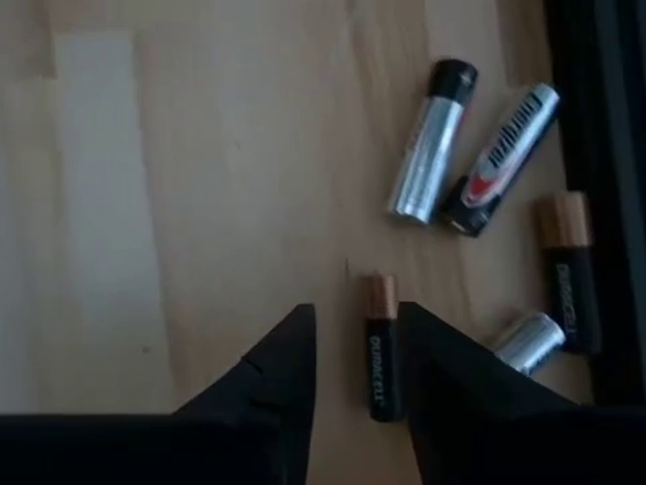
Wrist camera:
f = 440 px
If the photo were flipped upside down, which of the small battery located at x=481, y=189 or the black cap located at x=454, y=73 would end up nearer the top edge?

The small battery

Measuring each object's horizontal distance from the right edge of the image, which is closer, the black cap located at x=454, y=73 or the copper-topped battery located at x=561, y=209?

The copper-topped battery

To slide the copper-topped battery located at x=561, y=209 toward the centre of the photo, which side of it should you push on, right or left?

Right

